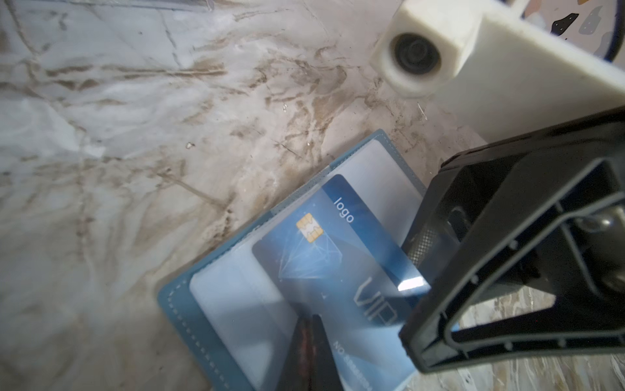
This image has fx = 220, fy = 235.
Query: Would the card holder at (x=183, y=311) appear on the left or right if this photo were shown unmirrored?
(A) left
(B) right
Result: A
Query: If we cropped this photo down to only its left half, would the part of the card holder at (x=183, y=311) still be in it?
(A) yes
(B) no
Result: A
